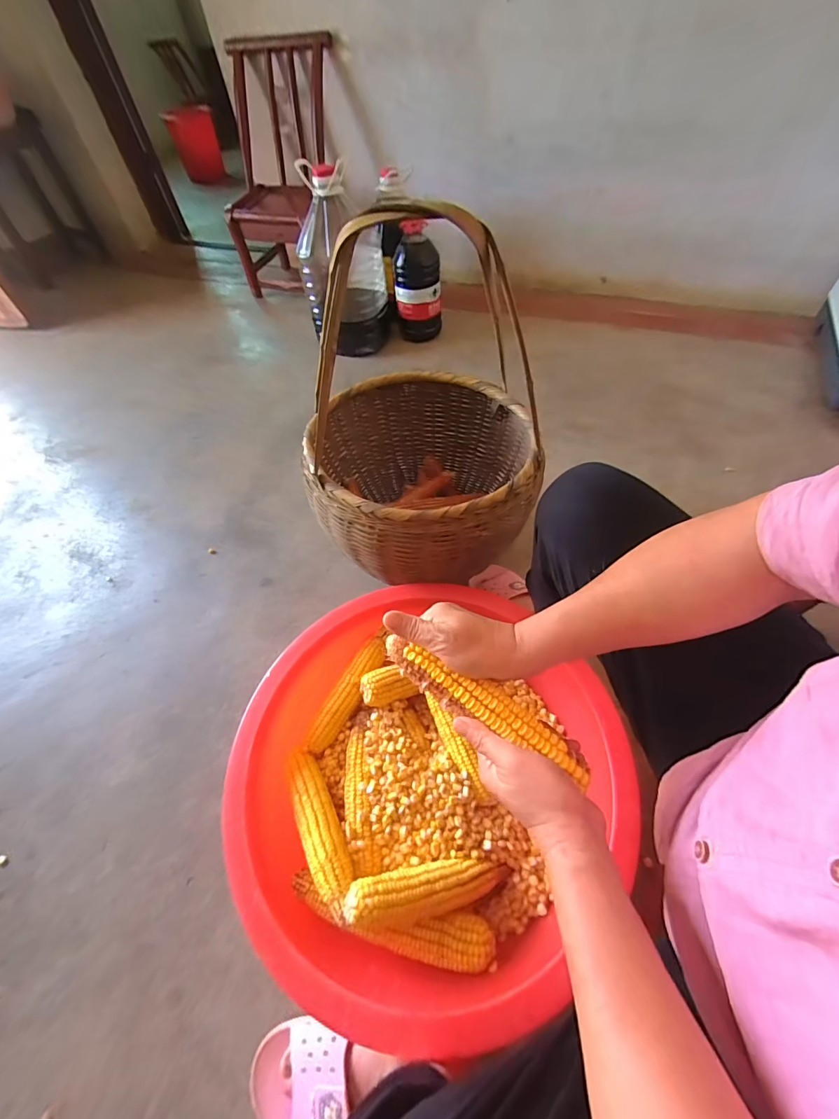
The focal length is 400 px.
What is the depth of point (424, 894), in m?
0.457
